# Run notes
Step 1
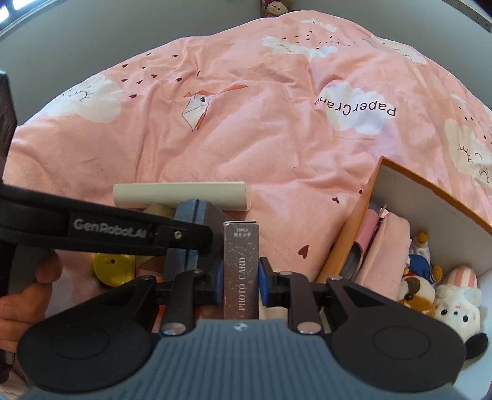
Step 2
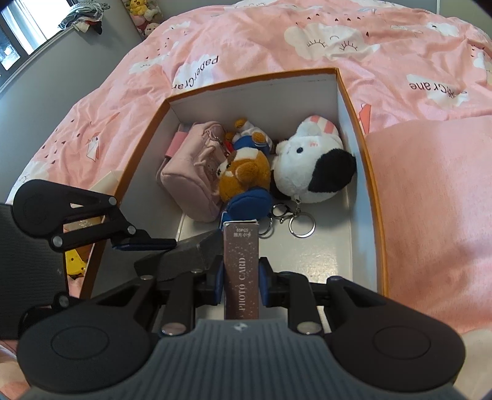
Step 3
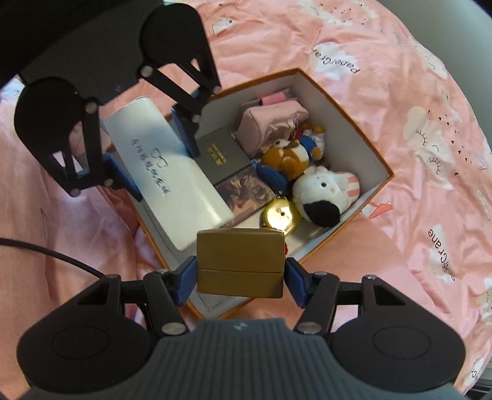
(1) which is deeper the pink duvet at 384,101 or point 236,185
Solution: pink duvet at 384,101
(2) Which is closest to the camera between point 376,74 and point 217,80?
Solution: point 217,80
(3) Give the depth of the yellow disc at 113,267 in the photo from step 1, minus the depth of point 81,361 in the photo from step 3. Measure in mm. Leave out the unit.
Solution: 184
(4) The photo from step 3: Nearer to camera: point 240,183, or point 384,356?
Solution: point 384,356
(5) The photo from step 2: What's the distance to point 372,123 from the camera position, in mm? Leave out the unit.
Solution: 265
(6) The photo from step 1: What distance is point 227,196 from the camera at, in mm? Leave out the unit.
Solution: 219
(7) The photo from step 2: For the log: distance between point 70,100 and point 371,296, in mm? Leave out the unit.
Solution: 1773
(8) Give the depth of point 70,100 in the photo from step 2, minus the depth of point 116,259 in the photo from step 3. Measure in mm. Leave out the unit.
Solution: 890
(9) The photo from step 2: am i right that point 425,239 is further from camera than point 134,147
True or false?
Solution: False
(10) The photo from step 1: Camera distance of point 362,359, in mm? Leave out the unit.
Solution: 40
